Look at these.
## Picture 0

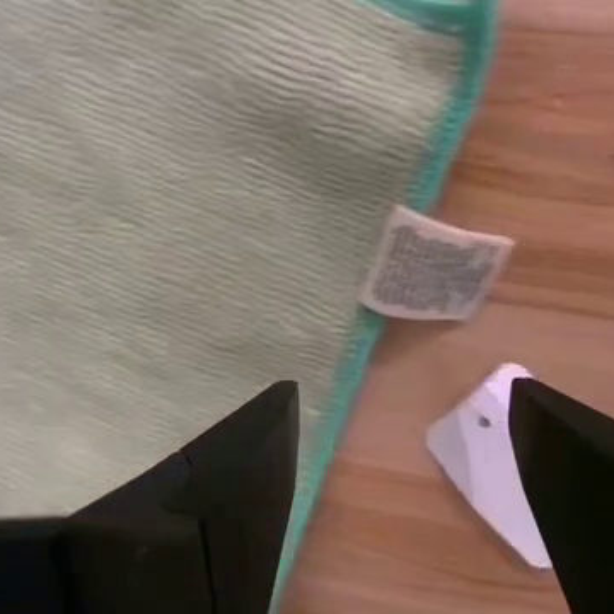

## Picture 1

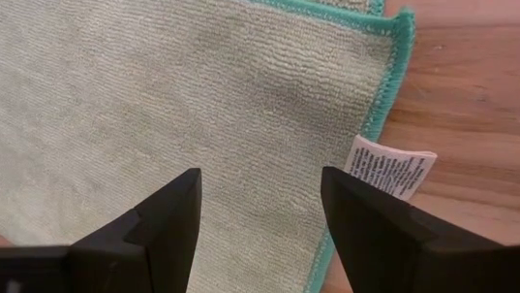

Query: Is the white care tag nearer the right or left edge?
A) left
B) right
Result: B)
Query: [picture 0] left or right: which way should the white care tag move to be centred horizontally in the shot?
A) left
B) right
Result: A)
